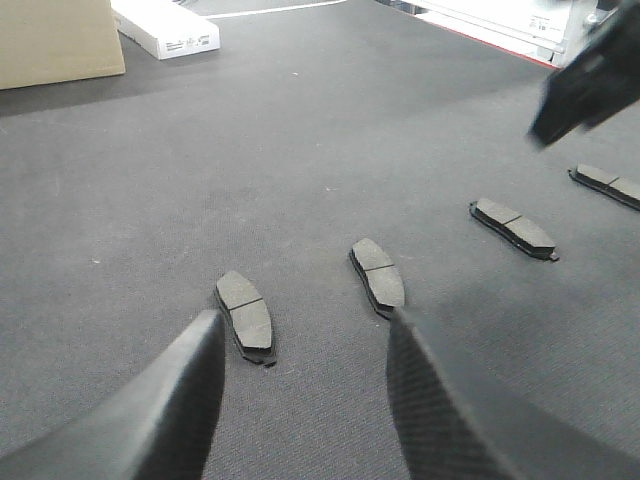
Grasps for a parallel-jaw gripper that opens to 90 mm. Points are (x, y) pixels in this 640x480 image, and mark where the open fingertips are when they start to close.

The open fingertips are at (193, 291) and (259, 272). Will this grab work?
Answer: No

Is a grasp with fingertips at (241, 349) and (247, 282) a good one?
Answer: No

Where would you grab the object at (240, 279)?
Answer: [[214, 325], [275, 305]]

